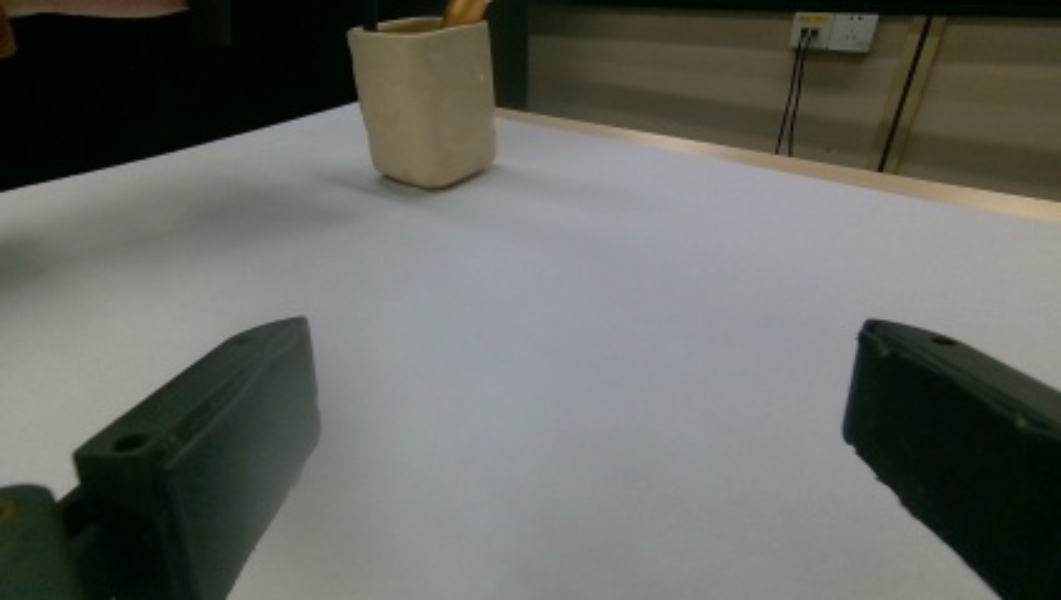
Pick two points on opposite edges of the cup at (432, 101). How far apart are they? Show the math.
True span ≈ 9.7 cm
Endpoints: (361, 112), (492, 93)
Span in the image = √((492 − 361)² + (112 − 93)²) = 132 px
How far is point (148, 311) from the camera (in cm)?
28.5
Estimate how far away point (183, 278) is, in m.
0.31
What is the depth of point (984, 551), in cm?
6.8
